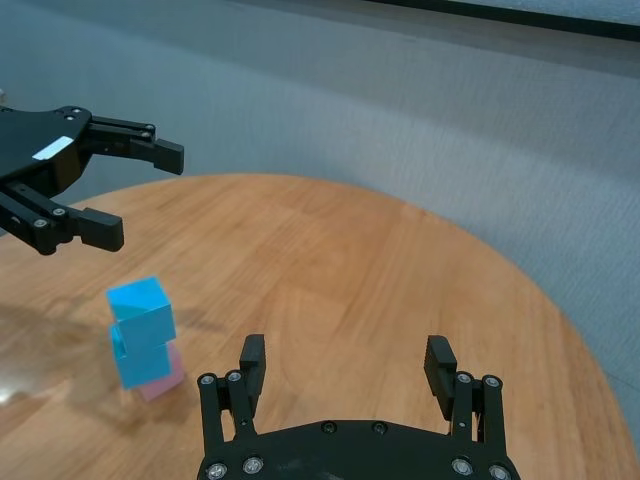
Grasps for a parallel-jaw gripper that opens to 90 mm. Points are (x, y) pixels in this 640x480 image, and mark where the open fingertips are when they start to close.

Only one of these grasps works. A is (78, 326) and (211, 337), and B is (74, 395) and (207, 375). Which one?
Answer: A

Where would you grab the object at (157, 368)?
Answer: [[94, 346], [189, 320]]

